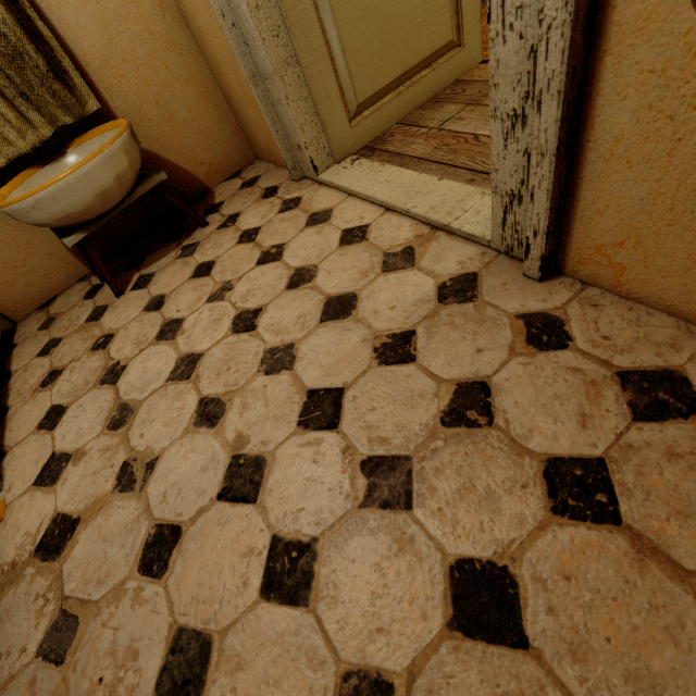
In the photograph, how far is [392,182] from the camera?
5.11 feet

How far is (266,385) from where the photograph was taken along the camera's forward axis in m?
1.12

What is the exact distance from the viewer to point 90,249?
5.48 feet

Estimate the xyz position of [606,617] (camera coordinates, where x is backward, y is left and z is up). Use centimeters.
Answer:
(-57, -43, -44)

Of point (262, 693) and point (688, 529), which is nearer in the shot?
point (688, 529)

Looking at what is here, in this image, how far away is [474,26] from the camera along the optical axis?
189 centimetres

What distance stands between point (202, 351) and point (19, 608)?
0.86 meters

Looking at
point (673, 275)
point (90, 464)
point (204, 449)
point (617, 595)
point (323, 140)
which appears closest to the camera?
point (617, 595)

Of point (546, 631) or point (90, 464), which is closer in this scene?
point (546, 631)

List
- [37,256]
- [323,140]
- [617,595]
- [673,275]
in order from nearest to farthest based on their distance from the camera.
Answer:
[617,595]
[673,275]
[323,140]
[37,256]

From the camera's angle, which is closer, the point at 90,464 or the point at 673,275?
the point at 673,275

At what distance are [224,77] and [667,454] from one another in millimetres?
2502

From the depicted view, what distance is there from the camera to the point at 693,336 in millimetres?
786

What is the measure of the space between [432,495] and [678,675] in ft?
1.40

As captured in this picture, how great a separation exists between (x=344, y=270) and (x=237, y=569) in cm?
101

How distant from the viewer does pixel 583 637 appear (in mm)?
568

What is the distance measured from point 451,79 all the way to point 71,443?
256 cm

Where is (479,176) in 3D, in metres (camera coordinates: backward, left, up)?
(-1.42, -0.53, 0.70)

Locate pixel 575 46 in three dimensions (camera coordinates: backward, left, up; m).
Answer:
(-0.60, -0.39, 0.52)

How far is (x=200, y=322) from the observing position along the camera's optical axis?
1.46m

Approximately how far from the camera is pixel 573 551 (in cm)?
63

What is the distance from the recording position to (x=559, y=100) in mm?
660

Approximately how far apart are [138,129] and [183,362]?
1538mm
